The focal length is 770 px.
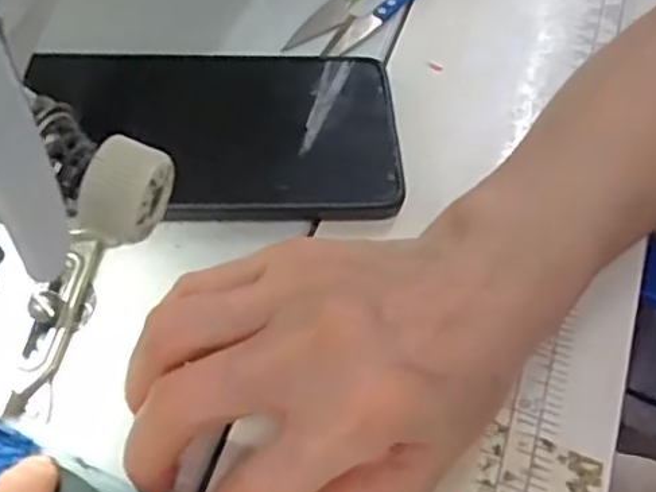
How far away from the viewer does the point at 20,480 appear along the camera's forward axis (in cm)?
22.4

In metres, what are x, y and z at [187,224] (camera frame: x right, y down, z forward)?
(-0.054, -0.008, 0.293)

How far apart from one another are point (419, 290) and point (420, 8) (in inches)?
6.70

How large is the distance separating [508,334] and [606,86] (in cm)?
12.0

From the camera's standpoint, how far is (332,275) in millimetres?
231

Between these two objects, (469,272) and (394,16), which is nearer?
(469,272)

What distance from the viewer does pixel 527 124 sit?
339 mm

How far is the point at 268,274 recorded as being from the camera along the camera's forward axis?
234mm

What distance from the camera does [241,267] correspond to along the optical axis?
0.778ft

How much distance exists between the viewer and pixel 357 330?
21.7 cm

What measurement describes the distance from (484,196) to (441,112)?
7.7 cm

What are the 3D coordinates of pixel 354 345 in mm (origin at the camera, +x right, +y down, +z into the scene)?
(7, 27, 214)

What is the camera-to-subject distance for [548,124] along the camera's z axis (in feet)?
0.957

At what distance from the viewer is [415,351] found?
0.734ft

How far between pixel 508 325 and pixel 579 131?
8.9cm

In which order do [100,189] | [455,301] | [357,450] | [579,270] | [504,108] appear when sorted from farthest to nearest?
[504,108] → [579,270] → [455,301] → [357,450] → [100,189]

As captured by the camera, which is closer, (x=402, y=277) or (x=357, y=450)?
(x=357, y=450)

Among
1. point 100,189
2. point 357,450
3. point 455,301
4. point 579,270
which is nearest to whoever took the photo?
point 100,189

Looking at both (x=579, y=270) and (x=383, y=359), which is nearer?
(x=383, y=359)

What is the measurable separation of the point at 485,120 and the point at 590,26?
82 mm

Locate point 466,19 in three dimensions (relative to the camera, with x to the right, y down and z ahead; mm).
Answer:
(64, -104, 356)

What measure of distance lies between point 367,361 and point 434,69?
0.175 m

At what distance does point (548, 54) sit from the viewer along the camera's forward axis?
0.355 meters
